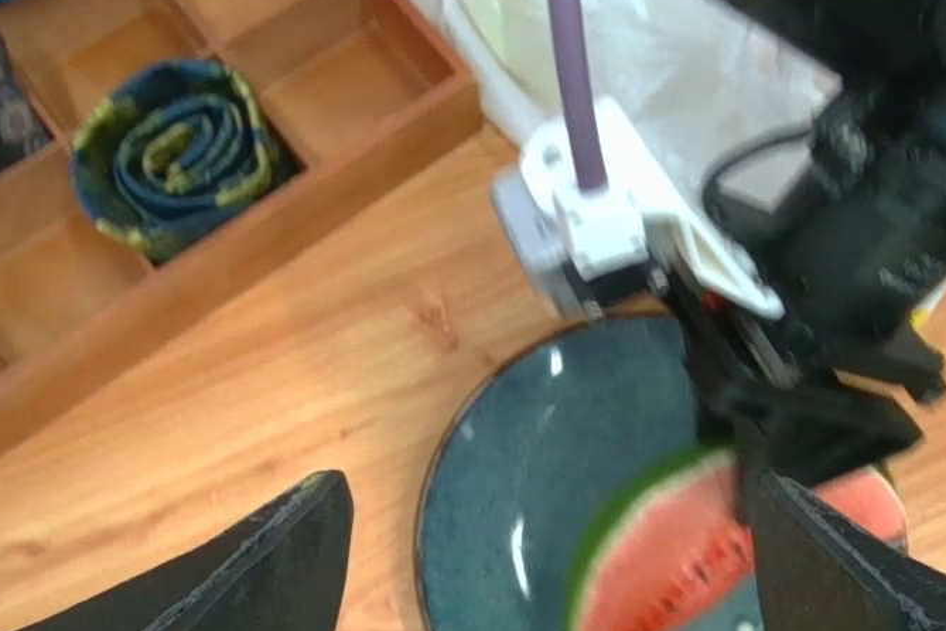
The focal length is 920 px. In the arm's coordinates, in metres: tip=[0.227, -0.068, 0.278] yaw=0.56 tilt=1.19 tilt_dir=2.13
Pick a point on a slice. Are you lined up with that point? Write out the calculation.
Slice: pixel (653, 558)
Going straight down, the gripper lands at: (548, 615)
Gap right in the picture ≈ 0.040 m
Gap up in the picture ≈ 0.019 m
Picture right, in the arm's axes = (cos(yaw), sin(yaw)) = (cos(0.56), sin(0.56)) = (0.847, 0.531)
Picture up, in the arm's axes = (-sin(yaw), cos(yaw)) = (-0.531, 0.847)
Move = gap right × picture right + gap up × picture up = 0.040 × (0.847, 0.531) + 0.019 × (-0.531, 0.847) = (0.024, 0.037) m
Goal = tip + move = (0.227, -0.068) + (0.024, 0.037) = (0.251, -0.031) m
Distance to move = √(0.024² + 0.037²) = 0.044 m
Lined up (within 0.02 m)? 0.044 ≥ 0.02, so no
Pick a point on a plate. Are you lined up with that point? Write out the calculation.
Plate: pixel (530, 568)
Going straight down, the gripper lands at: (548, 615)
Gap right in the picture ≈ -0.008 m
Gap up in the picture ≈ 0.021 m
Picture right, in the arm's axes = (cos(yaw), sin(yaw)) = (cos(0.56), sin(0.56)) = (0.847, 0.531)
Picture up, in the arm's axes = (-sin(yaw), cos(yaw)) = (-0.531, 0.847)
Move = gap right × picture right + gap up × picture up = -0.008 × (0.847, 0.531) + 0.021 × (-0.531, 0.847) = (-0.018, 0.014) m
Goal = tip + move = (0.227, -0.068) + (-0.018, 0.014) = (0.209, -0.054) m
Distance to move = √((-0.018)² + 0.014²) = 0.023 m
Lined up (within 0.02 m)? 0.023 ≥ 0.02, so no
